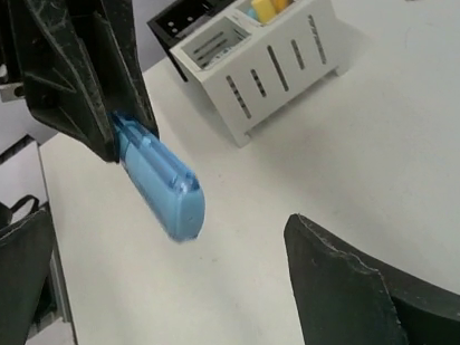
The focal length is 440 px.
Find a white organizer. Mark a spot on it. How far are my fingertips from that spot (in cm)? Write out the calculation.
Where the fingertips would meet: at (168, 224), depth: about 14.9 cm
White organizer: at (251, 66), depth: about 54.1 cm
Ahead = object depth - fingertip depth = 54.1 - 14.9 = 39.2 cm
Right of the fingertips: about 8.7 cm
Down from the fingertips: about -15.2 cm
Total distance = sqrt(ahead^2 + right^2 + down^2) = sqrt(39.2^2 + 8.7^2 + (-15.2)^2) = 42.9 cm
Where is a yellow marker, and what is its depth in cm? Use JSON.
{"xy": [265, 8], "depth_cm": 55.3}
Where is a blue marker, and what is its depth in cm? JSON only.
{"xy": [168, 185], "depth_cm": 15.4}
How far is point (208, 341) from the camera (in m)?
0.470
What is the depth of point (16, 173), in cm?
84.1
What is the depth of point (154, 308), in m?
0.525
